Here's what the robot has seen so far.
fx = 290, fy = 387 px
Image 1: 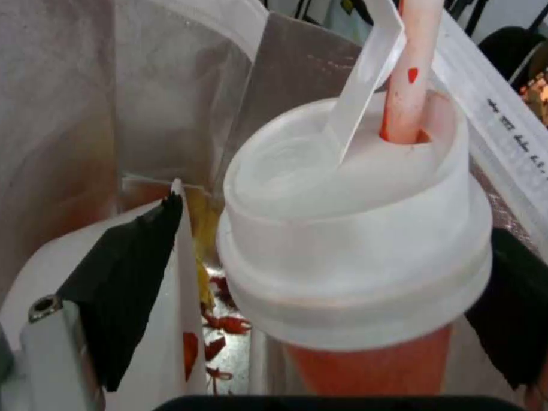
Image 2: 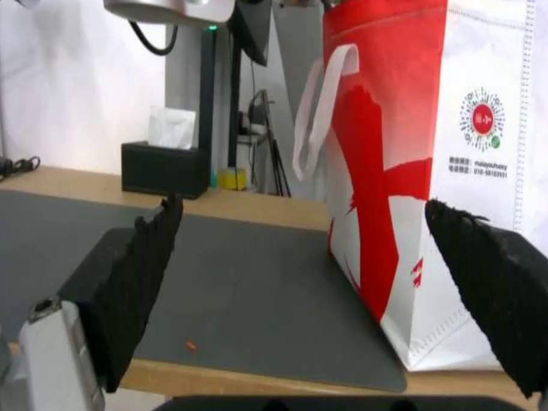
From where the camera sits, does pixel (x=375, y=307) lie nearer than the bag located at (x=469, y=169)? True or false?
false
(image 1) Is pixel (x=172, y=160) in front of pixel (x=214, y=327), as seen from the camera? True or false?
true
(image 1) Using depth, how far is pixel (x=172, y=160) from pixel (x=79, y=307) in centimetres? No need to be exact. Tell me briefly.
About 23 cm.
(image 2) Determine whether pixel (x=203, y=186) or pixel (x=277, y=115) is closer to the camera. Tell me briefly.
Pixel (x=203, y=186) is closer to the camera.
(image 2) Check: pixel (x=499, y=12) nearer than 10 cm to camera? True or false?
false
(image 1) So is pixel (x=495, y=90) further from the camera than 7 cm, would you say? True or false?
true
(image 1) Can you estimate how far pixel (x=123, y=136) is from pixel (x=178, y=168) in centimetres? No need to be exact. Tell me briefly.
About 5 cm.
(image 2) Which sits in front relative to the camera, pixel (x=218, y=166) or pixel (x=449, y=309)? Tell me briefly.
Going with pixel (x=449, y=309).
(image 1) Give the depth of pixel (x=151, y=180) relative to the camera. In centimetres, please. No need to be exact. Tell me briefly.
About 31 cm from the camera.
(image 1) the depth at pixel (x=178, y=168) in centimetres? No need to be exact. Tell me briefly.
30 cm, roughly.
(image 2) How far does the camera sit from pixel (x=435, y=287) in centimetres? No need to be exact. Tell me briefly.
About 27 cm.
